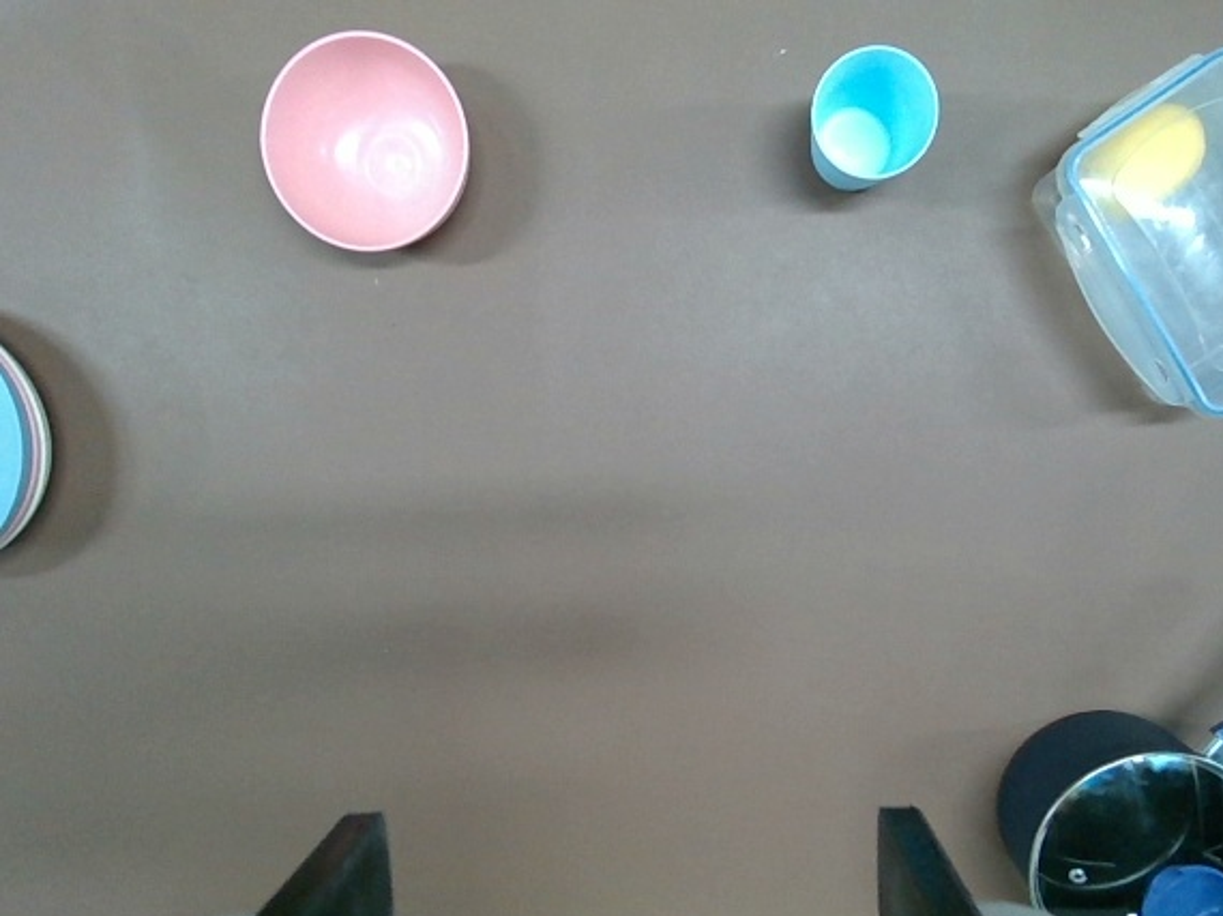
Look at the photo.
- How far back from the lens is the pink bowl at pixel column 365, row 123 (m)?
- Looks like 0.566 m.
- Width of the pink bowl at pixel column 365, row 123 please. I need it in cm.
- Around 13.4 cm across.
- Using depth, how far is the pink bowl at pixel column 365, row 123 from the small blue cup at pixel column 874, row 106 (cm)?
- 34.4 cm or so.
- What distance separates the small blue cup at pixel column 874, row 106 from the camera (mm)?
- Roughly 537 mm from the viewpoint.
